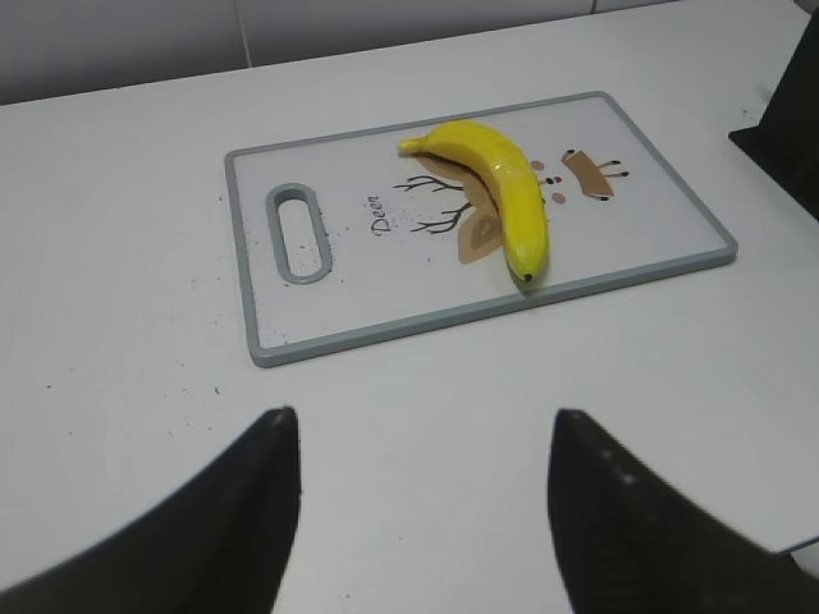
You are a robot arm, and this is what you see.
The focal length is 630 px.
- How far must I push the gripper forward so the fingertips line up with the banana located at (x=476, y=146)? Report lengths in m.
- 0.411 meters
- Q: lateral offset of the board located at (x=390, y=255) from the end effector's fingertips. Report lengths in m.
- left 0.021 meters
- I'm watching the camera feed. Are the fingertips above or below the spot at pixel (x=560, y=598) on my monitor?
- above
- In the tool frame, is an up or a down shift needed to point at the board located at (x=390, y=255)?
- down
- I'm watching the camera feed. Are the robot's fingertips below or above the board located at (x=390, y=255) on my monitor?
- below
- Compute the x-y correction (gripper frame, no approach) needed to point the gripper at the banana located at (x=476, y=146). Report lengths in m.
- right 0.046 meters, up 0.003 meters
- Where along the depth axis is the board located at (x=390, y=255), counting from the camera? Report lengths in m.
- 0.469 meters
